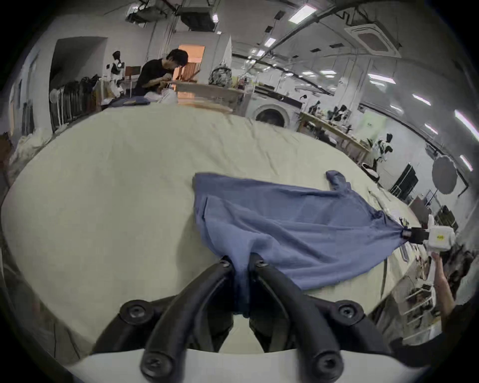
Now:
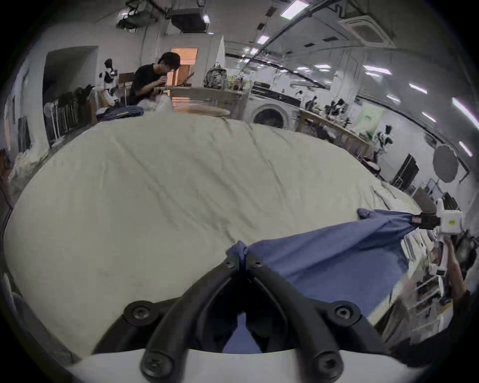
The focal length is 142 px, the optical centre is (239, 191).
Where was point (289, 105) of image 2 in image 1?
[291, 106]
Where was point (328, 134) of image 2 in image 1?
[329, 138]
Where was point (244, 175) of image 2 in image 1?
[240, 161]
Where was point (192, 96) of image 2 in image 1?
[197, 92]
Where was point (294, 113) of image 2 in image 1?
[294, 115]
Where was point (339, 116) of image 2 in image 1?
[341, 122]
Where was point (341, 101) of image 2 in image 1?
[344, 107]
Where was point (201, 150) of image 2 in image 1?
[203, 138]
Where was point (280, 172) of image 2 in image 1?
[275, 162]
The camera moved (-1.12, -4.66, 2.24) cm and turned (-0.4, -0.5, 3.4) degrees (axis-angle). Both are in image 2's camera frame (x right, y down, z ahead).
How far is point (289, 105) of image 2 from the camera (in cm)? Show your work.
Match in image 1: (291, 106)
Lens distortion: too large to triangulate
Depth by eye ≈ 130.8 cm
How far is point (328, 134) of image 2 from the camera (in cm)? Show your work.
Match in image 1: (329, 138)
Lens distortion: too large to triangulate
Depth by eye ≈ 367.0 cm
